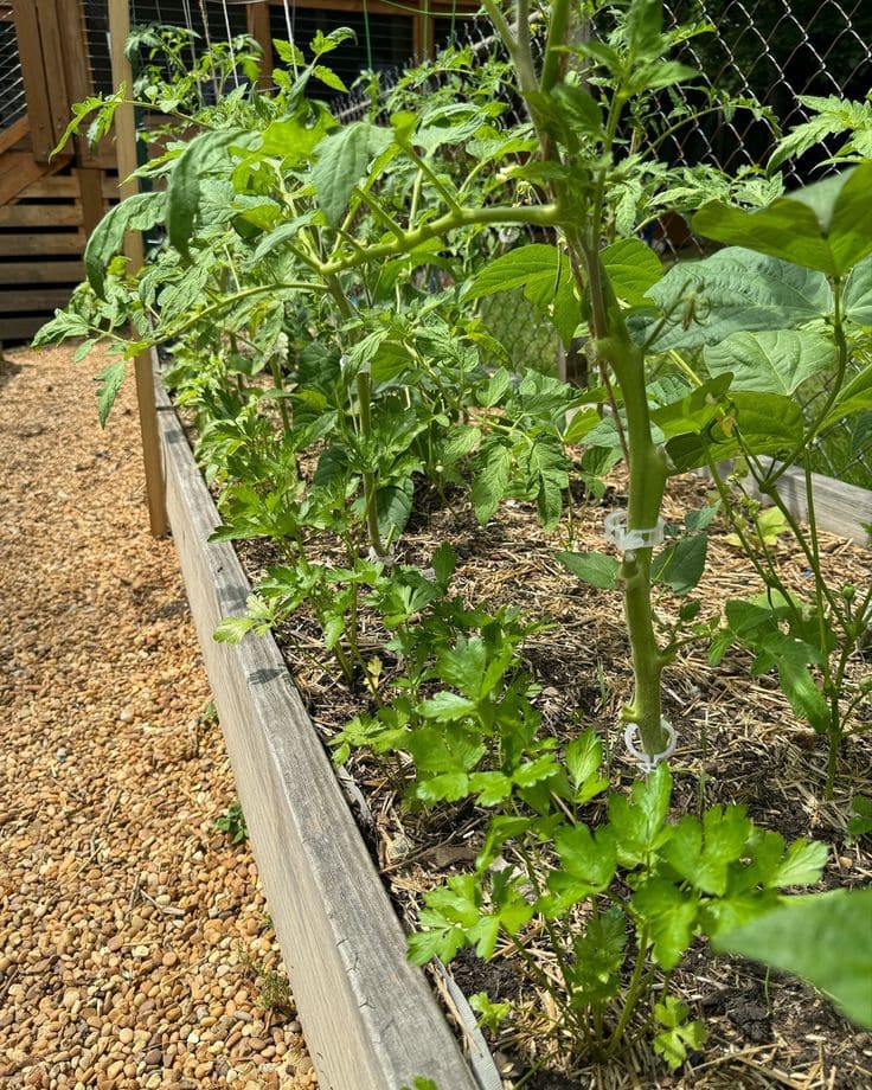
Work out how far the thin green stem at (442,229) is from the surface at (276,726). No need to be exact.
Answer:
52 cm.
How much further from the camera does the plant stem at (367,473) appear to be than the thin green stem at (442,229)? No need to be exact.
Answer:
49 cm.
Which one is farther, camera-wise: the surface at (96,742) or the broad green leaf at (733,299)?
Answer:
The surface at (96,742).
